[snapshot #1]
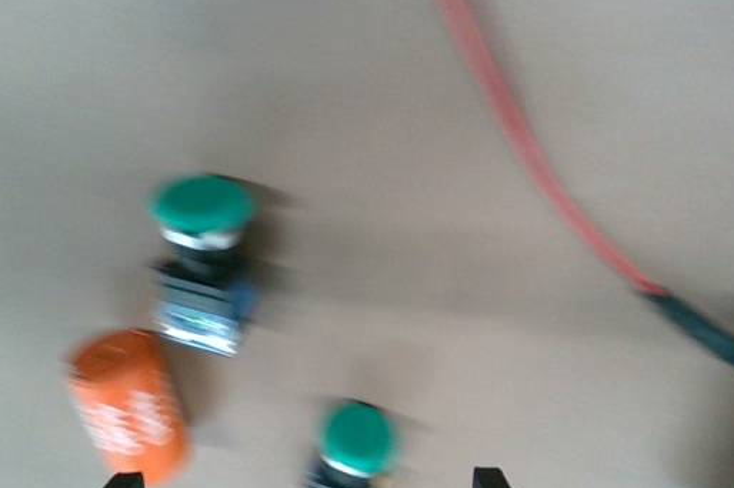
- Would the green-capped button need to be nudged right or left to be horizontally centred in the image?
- Right
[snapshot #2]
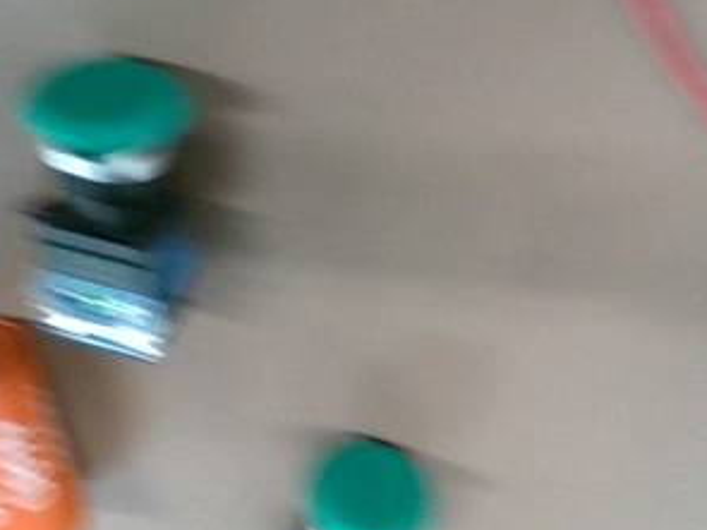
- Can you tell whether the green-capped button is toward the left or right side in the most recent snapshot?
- Left
